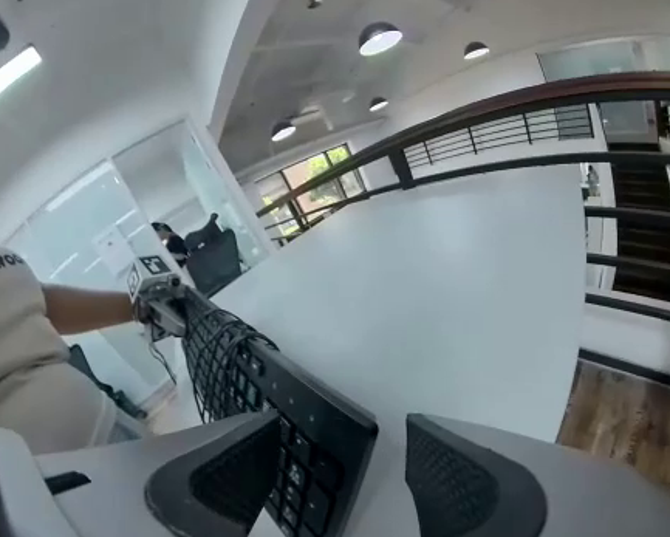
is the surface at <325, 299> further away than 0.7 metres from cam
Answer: no
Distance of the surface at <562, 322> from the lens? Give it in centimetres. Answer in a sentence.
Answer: The camera sees the surface at <562, 322> at a depth of 18.1 centimetres.
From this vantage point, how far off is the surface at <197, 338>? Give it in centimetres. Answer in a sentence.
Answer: The z-distance from the camera to the surface at <197, 338> is 28.2 centimetres.
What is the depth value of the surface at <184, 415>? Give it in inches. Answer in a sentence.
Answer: The camera is separated from the surface at <184, 415> by 12.5 inches.
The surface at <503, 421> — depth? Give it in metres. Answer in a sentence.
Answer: The surface at <503, 421> has a depth from the camera of 0.141 metres.
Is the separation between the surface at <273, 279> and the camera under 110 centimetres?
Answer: yes
